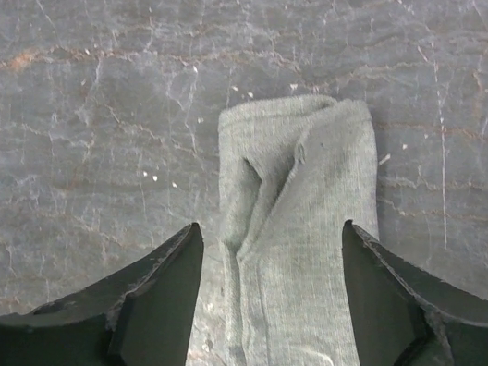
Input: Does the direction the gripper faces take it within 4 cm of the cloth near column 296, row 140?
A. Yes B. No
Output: A
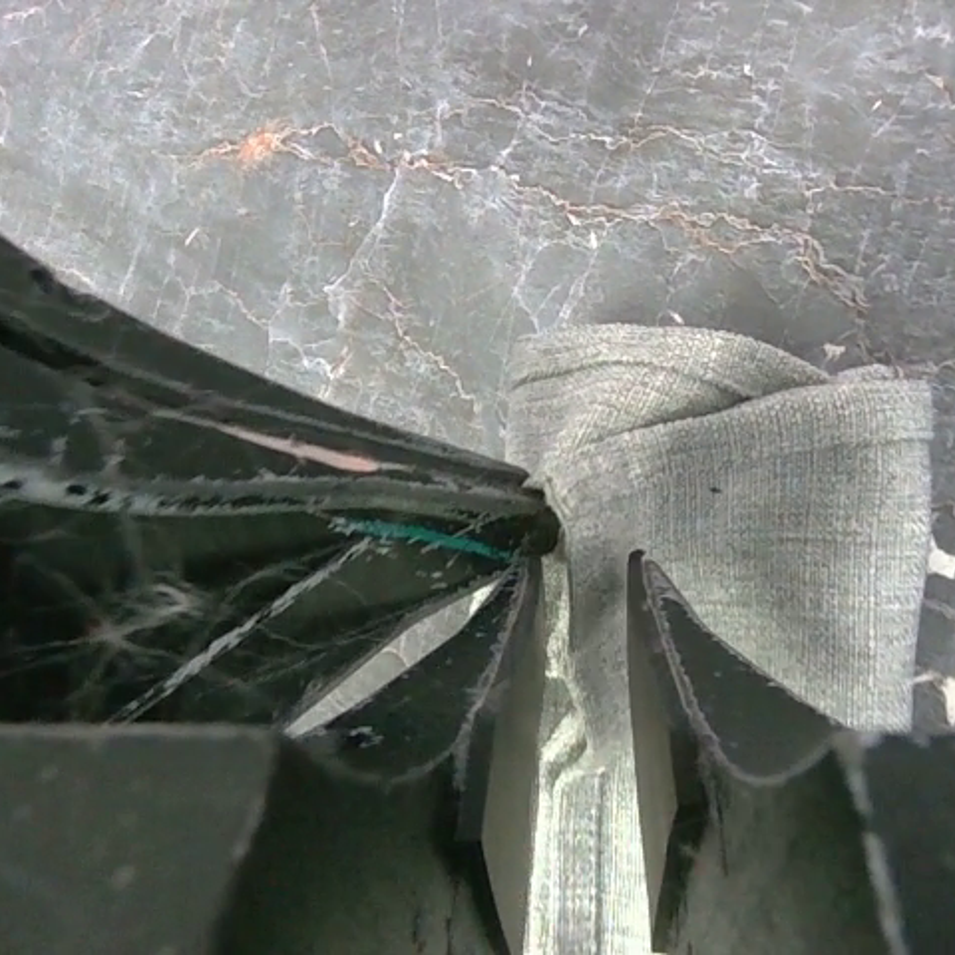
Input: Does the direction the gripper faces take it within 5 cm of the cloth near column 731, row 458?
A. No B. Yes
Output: B
